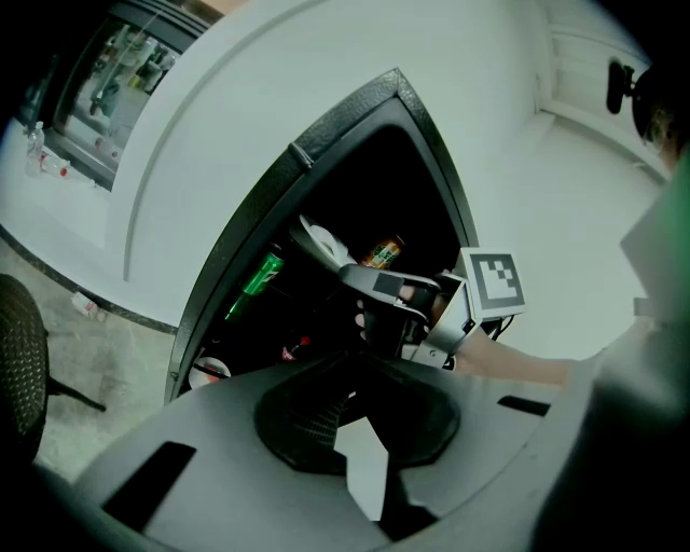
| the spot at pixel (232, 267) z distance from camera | 12 cm |
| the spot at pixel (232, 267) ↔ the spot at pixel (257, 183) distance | 7 cm |
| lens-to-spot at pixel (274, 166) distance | 10 cm |
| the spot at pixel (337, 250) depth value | 25 cm |
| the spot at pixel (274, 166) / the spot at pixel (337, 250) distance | 16 cm |
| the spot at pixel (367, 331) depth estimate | 19 cm |
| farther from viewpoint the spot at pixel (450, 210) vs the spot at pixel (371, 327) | the spot at pixel (371, 327) |
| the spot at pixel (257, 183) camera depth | 10 cm |
